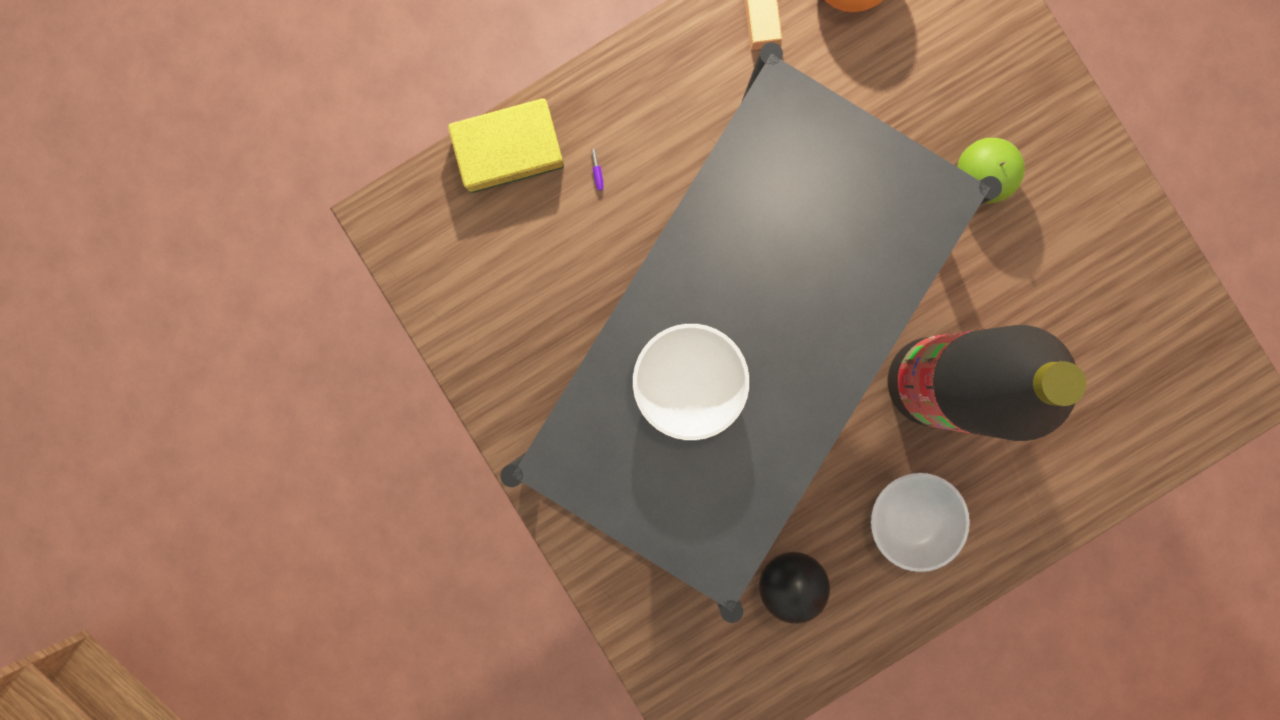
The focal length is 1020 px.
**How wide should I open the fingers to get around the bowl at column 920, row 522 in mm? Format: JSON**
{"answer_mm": 91}

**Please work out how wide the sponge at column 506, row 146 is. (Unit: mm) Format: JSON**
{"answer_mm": 69}

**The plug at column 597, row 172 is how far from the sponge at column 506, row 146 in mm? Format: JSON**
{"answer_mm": 91}

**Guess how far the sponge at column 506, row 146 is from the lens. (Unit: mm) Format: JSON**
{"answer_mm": 971}

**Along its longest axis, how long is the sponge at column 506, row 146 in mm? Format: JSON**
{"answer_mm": 96}

